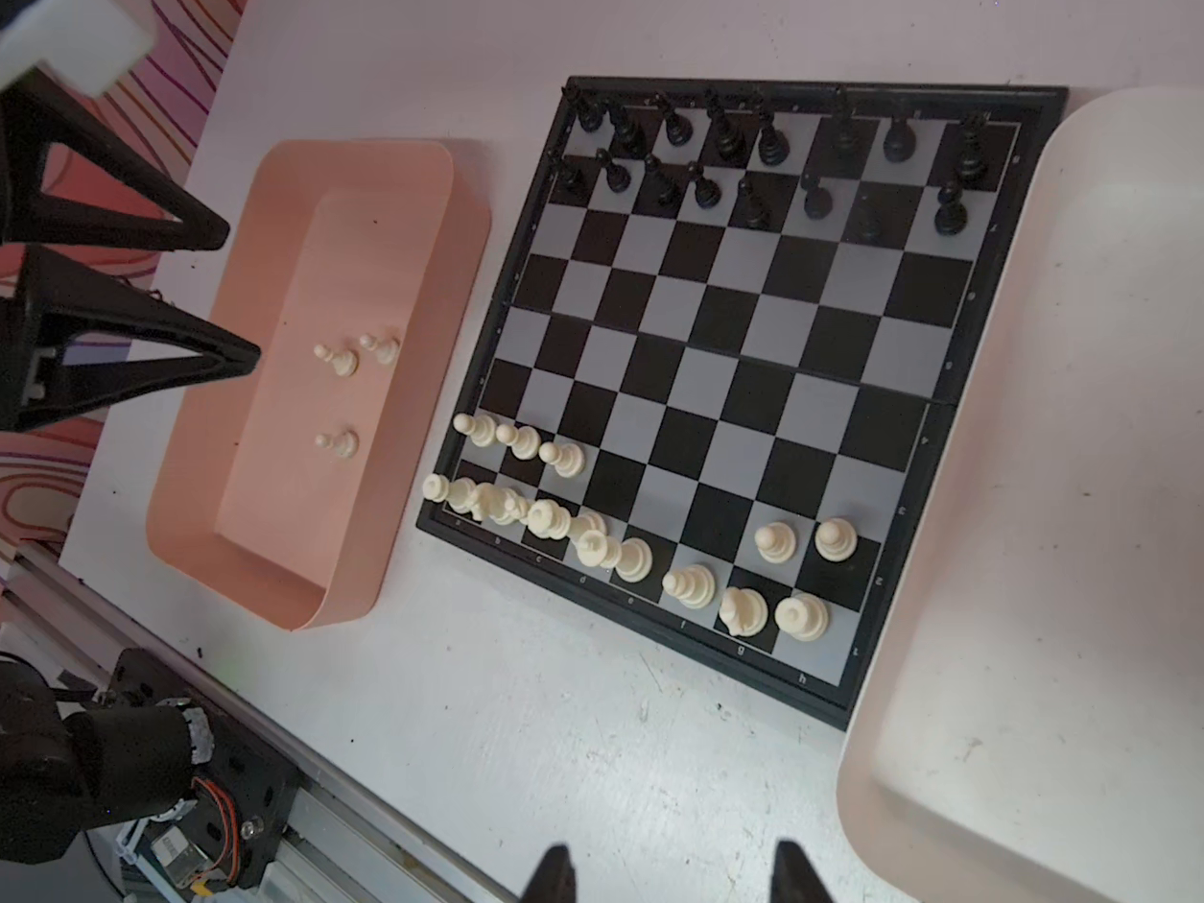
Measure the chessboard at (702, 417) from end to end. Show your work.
Actual size ~ 24.7 cm
Opposite edges: (629, 627), (818, 84)
Size in the image = sqrt((818 - 629)**2 + (627 - 84)**2) = 575 px
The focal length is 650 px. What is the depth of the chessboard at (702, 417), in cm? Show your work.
Distance from the camera = focal length * actual size / size in the image = 650 * 24.7 / 575 = 27.9 cm
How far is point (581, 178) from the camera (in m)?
0.345
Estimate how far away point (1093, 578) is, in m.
0.236
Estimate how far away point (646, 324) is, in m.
0.313
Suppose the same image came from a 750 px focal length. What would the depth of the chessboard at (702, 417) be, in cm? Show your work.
Distance from the camera = focal length * actual size / size in the image = 750 * 24.7 / 575 = 32.2 cm
